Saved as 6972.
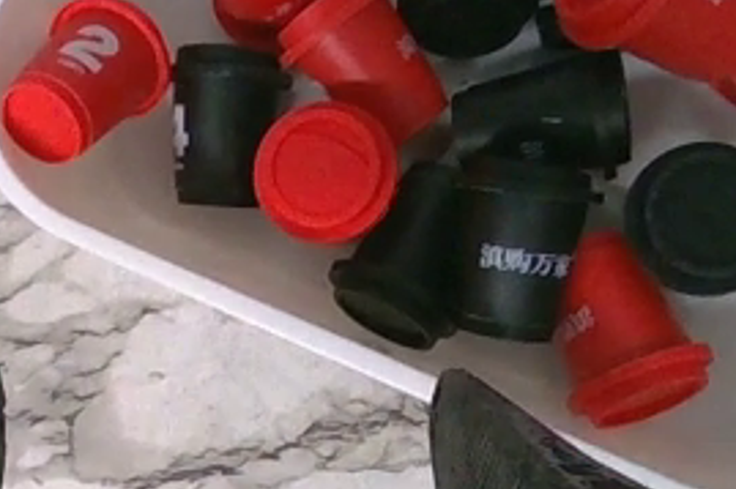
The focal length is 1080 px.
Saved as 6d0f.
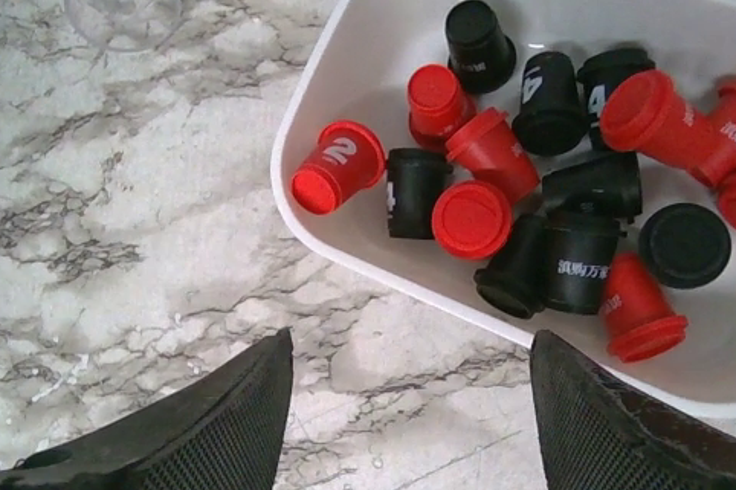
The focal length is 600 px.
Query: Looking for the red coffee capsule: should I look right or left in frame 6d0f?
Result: right
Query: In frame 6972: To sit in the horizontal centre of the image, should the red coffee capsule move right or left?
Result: left
